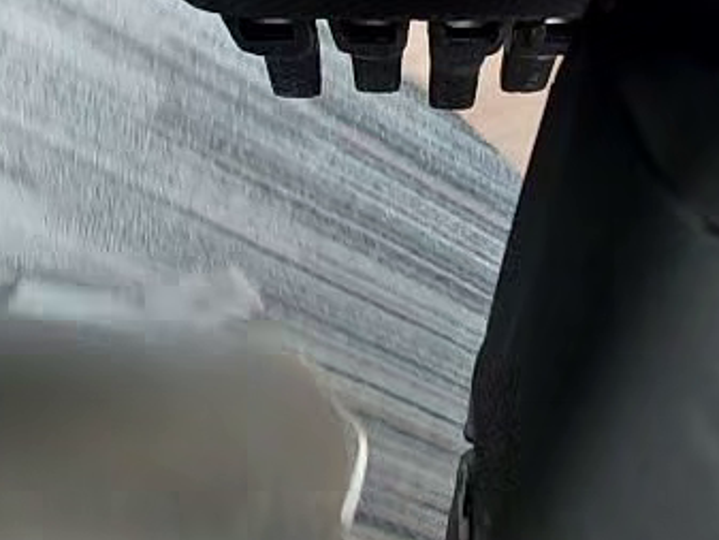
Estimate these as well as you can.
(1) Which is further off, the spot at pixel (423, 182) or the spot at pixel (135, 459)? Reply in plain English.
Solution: Ranking the spot at pixel (423, 182) and the spot at pixel (135, 459) by depth, the farther comes out as the spot at pixel (423, 182).
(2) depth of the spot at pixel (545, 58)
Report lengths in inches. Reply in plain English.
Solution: Judging by eye, the spot at pixel (545, 58) is 4.5 inches from the camera.
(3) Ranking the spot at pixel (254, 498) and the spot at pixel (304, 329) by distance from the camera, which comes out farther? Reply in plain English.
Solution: Given the spot at pixel (254, 498) and the spot at pixel (304, 329), the farther one from the lens is the spot at pixel (304, 329).
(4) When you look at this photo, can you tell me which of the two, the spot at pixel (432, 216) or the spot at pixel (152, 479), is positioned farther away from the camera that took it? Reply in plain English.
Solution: Of the spot at pixel (432, 216) and the spot at pixel (152, 479), the one with the larger depth is the spot at pixel (432, 216).
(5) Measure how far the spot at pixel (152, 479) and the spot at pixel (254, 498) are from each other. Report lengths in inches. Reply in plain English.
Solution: The 3D distance between the spot at pixel (152, 479) and the spot at pixel (254, 498) comes to 0.7 inches.
